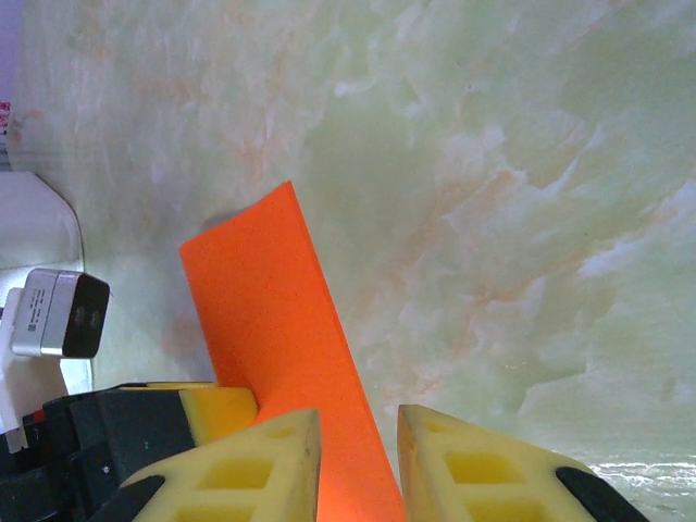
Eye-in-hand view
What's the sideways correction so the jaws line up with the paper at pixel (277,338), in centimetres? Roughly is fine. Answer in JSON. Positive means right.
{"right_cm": -4}
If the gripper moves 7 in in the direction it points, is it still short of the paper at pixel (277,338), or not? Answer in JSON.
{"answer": false}
